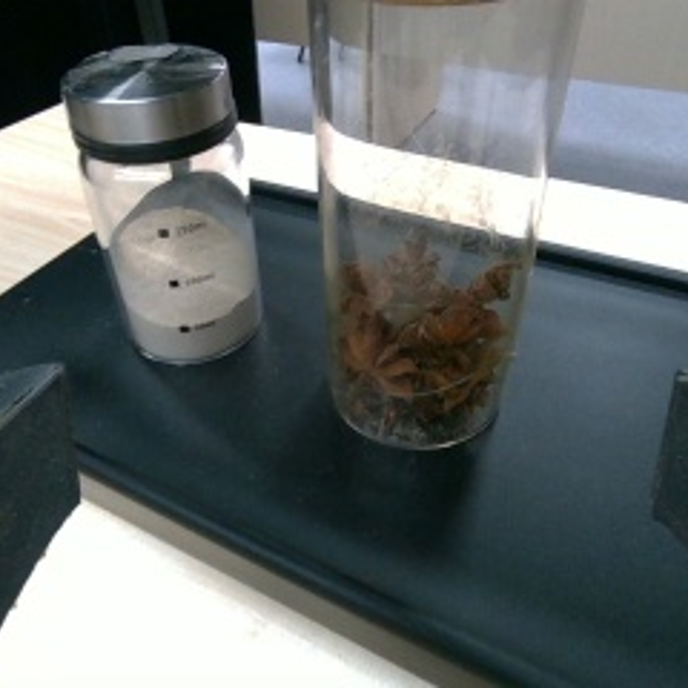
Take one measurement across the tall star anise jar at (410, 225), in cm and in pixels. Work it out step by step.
Actual span ≈ 5.9 cm
Opposite edges: (322, 225), (537, 225)
Span in the image = 537 - 322 = 215 px
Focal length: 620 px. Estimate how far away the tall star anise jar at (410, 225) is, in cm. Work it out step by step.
Depth = focal length · actual span / span in the image = 620 · 5.9 / 215 = 17.0 cm
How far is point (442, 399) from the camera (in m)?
0.199
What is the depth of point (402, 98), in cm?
14.1
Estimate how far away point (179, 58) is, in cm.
20.9
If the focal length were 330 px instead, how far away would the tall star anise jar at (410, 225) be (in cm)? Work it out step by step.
Depth = focal length · actual span / span in the image = 330 · 5.9 / 215 = 9.1 cm
